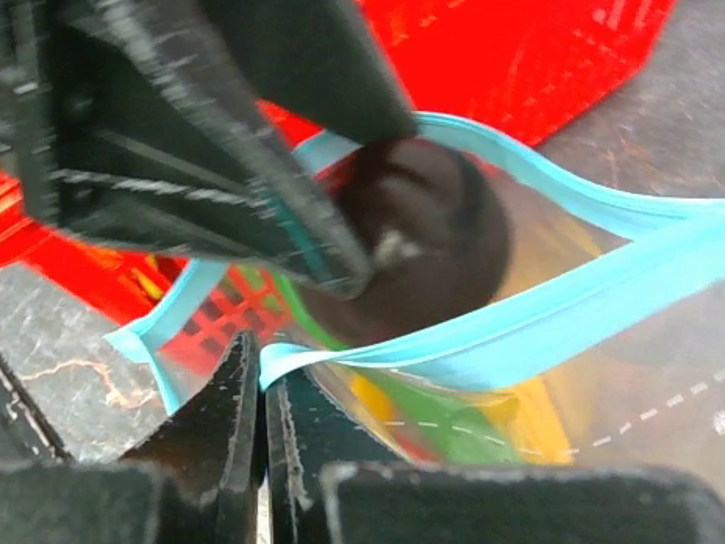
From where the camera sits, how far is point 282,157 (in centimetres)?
14.4

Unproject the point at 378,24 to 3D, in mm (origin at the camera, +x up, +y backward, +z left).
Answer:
(99, -273, -6)

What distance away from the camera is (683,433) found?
0.356 m

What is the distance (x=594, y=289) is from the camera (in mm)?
144

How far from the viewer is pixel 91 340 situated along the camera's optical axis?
1.503 ft

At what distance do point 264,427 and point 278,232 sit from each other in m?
0.065

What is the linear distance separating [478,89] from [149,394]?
275 mm

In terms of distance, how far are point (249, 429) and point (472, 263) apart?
0.093 metres

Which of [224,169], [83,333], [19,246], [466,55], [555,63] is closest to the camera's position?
[224,169]

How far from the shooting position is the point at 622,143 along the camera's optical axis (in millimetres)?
479

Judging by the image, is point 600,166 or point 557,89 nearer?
point 557,89

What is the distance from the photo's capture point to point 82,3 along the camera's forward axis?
11.4 centimetres

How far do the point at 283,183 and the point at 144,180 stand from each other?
3.4 centimetres

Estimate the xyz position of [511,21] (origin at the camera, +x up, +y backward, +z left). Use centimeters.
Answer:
(12.2, -34.0, -7.1)

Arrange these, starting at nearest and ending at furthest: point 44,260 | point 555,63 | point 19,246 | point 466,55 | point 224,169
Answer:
1. point 224,169
2. point 19,246
3. point 44,260
4. point 466,55
5. point 555,63

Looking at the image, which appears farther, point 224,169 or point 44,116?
point 224,169

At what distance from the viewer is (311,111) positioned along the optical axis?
20.1 cm

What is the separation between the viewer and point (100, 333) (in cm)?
46.1

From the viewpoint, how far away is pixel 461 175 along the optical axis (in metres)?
0.176

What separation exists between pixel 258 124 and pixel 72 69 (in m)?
0.038

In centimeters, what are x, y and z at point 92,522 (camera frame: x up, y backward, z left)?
(-1.2, -3.1, 1.3)

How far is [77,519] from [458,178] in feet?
0.506
